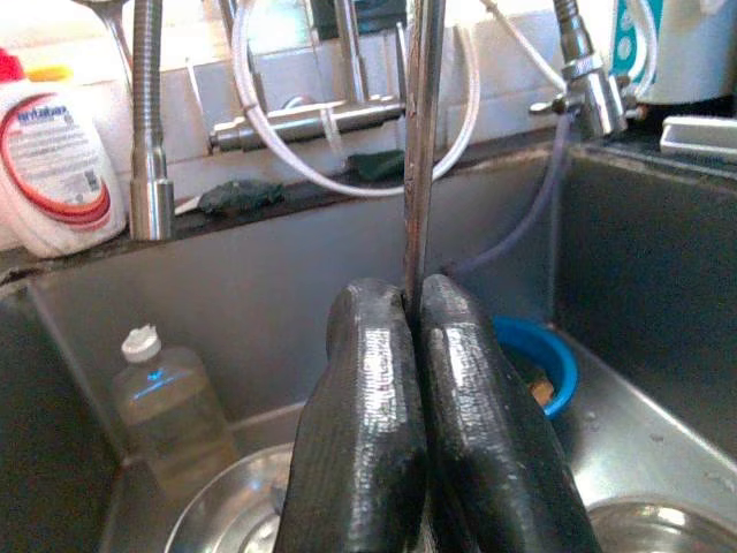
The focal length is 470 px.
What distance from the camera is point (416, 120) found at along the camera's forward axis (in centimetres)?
6.8

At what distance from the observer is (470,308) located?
0.078 metres

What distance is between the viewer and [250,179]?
1.453ft

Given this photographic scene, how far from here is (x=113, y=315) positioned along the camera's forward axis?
1.301 feet

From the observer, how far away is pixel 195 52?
405 mm

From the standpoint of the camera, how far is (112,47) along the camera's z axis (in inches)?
15.66

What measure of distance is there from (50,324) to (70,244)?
2.76 inches

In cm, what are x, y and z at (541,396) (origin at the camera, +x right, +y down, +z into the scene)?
(16.1, 11.4, 42.5)

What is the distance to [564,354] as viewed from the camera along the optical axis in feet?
1.433

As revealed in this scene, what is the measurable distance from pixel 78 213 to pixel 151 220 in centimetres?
17.9

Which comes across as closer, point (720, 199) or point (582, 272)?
point (720, 199)

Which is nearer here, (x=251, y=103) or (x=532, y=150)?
(x=251, y=103)

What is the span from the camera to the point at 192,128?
1.338 ft

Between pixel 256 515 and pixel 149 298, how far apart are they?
0.207m

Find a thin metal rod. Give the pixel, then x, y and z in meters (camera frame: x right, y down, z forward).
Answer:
(422, 149), at (0.008, -0.019, 0.069)

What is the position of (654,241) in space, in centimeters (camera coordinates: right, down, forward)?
(23.8, -2.8, 37.8)

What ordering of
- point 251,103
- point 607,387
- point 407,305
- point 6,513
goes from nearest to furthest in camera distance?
point 407,305
point 6,513
point 251,103
point 607,387

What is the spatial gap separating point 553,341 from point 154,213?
0.377 meters
